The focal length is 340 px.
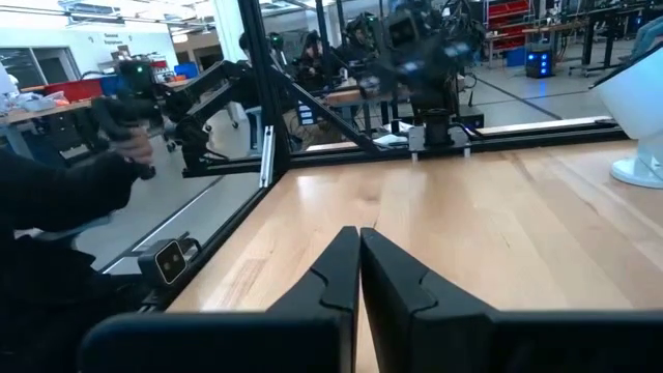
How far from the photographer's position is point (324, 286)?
6.6 centimetres

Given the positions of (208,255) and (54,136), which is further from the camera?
(54,136)

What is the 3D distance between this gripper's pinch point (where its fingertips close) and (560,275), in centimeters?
32.8

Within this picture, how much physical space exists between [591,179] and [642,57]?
0.586 feet

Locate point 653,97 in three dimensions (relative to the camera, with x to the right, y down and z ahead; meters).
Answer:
(0.413, -0.111, 0.426)

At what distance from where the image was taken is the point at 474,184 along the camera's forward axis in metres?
0.565

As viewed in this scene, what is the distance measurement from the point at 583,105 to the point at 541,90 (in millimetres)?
986

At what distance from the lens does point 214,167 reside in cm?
87.0

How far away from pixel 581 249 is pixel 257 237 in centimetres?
41.8

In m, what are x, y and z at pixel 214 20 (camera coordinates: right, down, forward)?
(-1.609, -2.311, 4.679)

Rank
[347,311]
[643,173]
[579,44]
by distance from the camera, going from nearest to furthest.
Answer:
1. [347,311]
2. [643,173]
3. [579,44]

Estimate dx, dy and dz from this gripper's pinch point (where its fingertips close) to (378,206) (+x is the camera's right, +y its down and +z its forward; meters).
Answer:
(0.069, 0.016, 0.439)

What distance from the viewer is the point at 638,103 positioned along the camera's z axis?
0.438 meters

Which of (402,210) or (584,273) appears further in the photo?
(402,210)

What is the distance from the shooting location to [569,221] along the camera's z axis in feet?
1.383

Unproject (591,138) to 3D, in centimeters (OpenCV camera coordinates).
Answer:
(51.7, -9.3, 65.9)

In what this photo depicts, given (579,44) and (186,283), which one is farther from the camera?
(579,44)

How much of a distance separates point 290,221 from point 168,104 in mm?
500

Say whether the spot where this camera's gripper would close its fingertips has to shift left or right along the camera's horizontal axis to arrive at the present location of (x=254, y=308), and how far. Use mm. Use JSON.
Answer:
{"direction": "left", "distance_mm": 93}

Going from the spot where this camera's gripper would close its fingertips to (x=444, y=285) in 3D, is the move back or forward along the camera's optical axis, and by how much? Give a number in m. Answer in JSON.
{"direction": "back", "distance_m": 0.040}

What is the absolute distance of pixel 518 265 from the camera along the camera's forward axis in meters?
0.361

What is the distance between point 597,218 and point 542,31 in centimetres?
552.8

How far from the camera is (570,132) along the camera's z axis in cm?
67.7

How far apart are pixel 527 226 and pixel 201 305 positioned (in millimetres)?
412

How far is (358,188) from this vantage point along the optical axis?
0.630 meters

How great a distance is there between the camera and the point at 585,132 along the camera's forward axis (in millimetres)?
660

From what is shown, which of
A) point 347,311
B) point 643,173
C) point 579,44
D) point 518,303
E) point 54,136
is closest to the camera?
point 347,311
